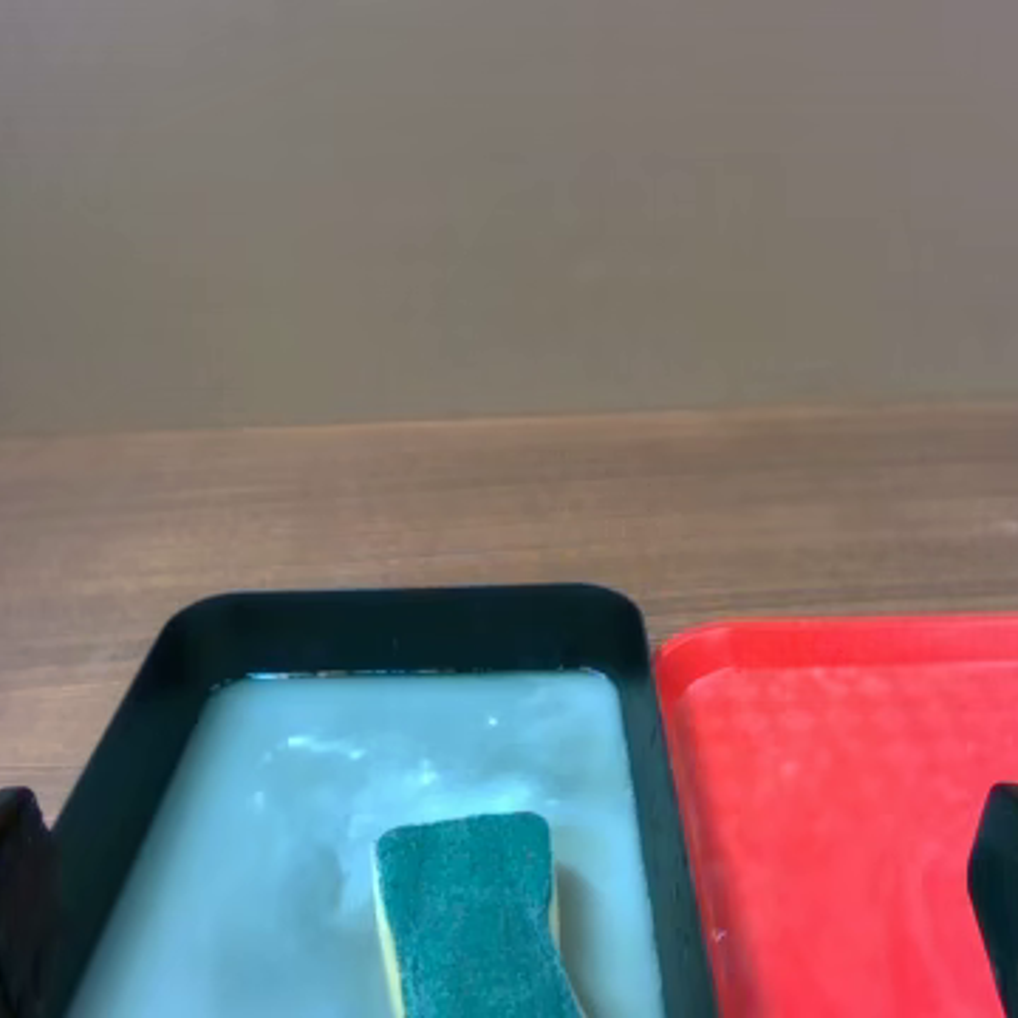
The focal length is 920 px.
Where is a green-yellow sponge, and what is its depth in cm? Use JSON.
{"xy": [467, 914], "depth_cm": 25.3}
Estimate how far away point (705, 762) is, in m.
0.338
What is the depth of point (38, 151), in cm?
54.4
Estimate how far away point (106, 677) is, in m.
0.399
